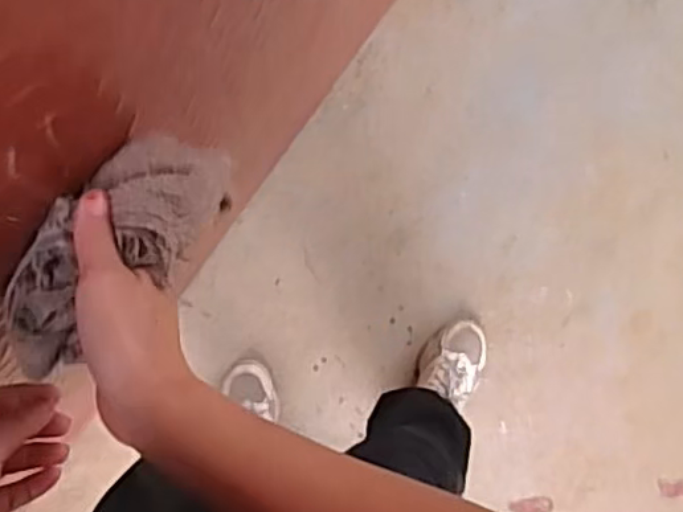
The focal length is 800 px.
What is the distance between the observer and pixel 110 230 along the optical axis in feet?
1.391

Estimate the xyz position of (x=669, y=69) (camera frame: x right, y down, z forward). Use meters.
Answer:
(0.599, -0.342, 1.458)

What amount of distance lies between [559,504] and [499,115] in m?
0.678

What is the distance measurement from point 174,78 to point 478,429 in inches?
40.34

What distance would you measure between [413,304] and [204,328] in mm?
357

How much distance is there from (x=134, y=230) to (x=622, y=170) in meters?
1.190

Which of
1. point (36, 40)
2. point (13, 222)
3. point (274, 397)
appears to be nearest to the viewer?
point (36, 40)

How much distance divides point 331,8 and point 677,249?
2.467 ft

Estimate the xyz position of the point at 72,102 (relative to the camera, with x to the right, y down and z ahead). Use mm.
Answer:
(-127, -73, 375)

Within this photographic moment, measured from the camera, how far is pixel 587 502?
1395 mm

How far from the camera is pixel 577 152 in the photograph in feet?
4.683

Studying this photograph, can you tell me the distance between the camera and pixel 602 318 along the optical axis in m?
1.424

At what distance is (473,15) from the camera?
4.609ft

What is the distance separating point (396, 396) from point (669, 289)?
548 mm

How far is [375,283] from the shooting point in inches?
54.46

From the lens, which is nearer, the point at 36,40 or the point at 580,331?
the point at 36,40

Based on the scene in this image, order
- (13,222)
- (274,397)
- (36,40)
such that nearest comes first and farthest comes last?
(36,40) < (13,222) < (274,397)

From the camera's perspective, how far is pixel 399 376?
137.8 cm

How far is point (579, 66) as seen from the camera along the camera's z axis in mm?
1447

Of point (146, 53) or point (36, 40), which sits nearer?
point (36, 40)

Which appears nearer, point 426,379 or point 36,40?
point 36,40

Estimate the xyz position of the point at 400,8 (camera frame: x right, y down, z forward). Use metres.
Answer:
(0.104, -0.440, 1.404)

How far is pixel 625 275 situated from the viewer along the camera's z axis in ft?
4.697
